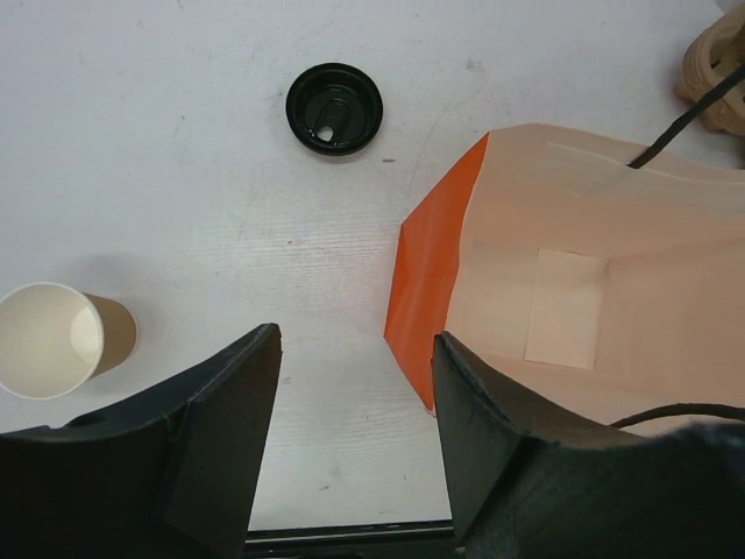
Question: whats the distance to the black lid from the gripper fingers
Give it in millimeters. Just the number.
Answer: 347

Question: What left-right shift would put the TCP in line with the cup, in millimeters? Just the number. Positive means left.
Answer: 275

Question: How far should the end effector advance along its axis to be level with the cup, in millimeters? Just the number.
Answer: 138

